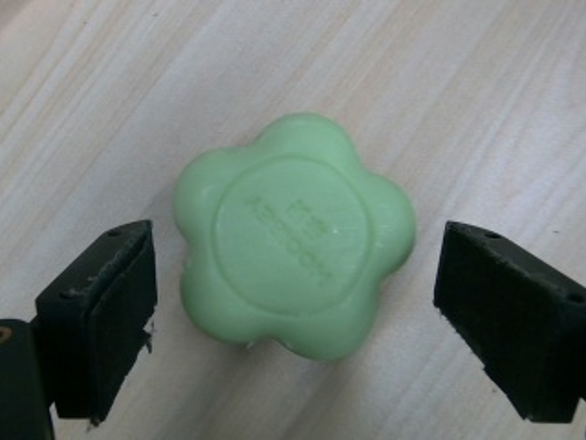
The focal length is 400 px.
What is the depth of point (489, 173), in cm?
13.3
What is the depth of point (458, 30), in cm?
13.7
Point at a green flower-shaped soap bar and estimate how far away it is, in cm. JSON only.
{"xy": [295, 222], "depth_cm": 9.6}
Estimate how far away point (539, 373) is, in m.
0.067
